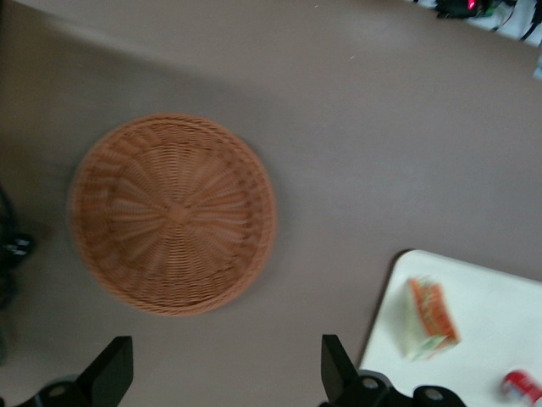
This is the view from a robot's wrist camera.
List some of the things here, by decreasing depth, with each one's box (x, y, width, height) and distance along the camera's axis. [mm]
- red soda can: [502, 371, 40, 36]; 571 mm
- white tray: [360, 250, 182, 157]; 568 mm
- round wicker basket: [70, 114, 206, 201]; 504 mm
- packaged sandwich: [405, 277, 55, 83]; 487 mm

